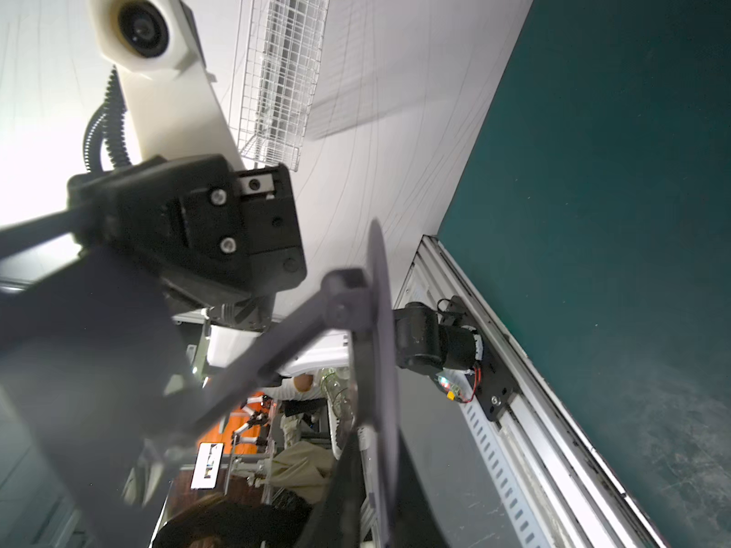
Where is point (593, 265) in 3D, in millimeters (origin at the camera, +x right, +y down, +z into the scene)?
(250, -9, 335)

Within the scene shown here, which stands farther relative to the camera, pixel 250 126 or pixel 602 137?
pixel 250 126

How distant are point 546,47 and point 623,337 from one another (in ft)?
1.333

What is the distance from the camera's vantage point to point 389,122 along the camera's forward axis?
0.573 m

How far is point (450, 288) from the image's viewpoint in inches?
22.87

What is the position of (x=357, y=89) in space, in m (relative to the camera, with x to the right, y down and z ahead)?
(-0.013, -0.305, 0.539)

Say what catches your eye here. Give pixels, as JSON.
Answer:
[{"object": "ribbed black hose", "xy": [116, 145]}]

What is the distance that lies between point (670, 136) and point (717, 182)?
0.062 meters

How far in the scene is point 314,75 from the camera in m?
0.504

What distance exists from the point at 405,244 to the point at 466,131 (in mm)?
252

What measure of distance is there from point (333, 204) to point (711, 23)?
0.536 m

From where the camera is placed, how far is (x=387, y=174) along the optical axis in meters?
0.624

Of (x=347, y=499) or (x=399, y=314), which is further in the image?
(x=399, y=314)

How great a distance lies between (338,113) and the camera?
1.822 feet

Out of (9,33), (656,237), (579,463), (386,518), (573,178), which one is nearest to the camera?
(386,518)

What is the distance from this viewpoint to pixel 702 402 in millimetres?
234

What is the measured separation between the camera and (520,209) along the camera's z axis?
450 millimetres

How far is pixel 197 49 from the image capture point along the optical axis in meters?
0.141
